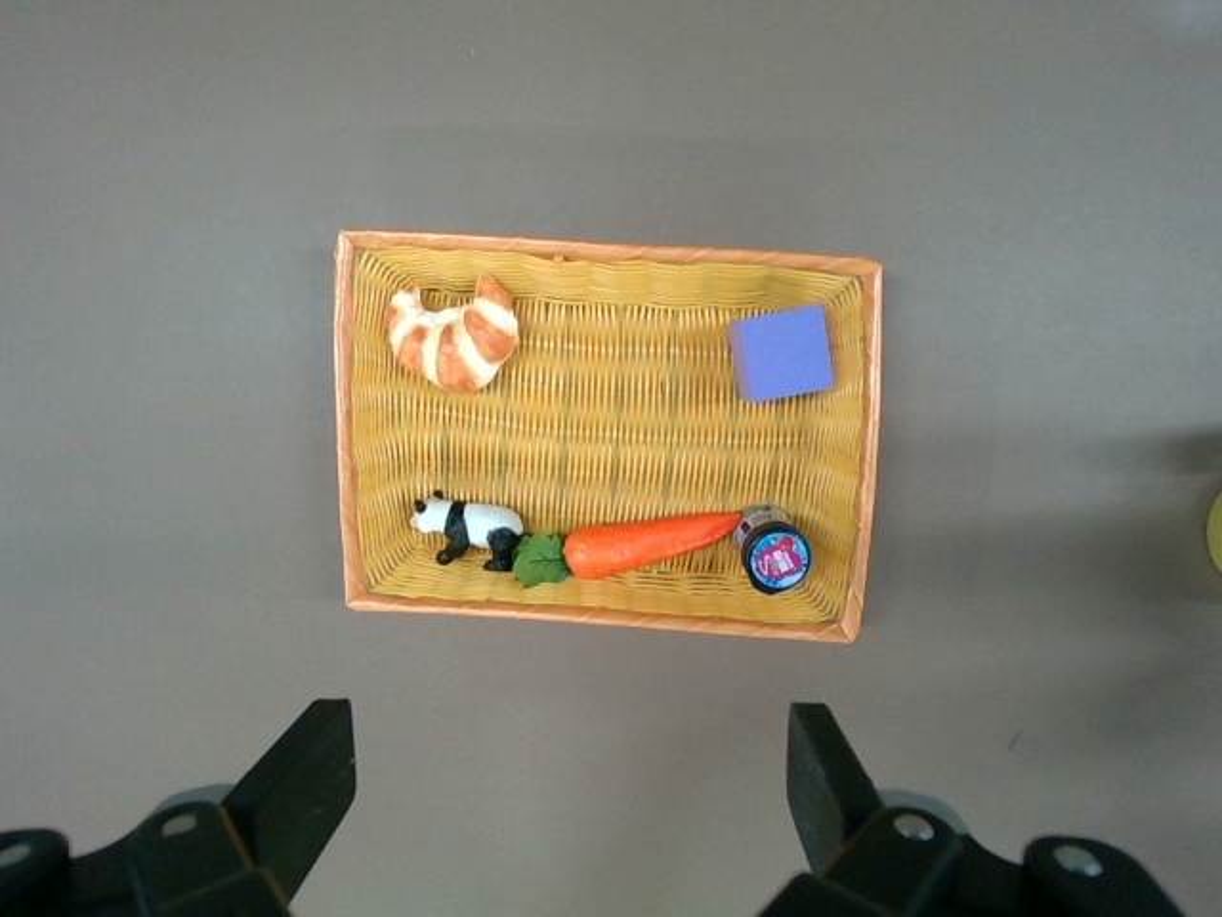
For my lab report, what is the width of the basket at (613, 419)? 27.9 cm.
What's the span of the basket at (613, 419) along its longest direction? 39.6 cm.
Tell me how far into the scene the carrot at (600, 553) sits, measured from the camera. 58.7 cm.
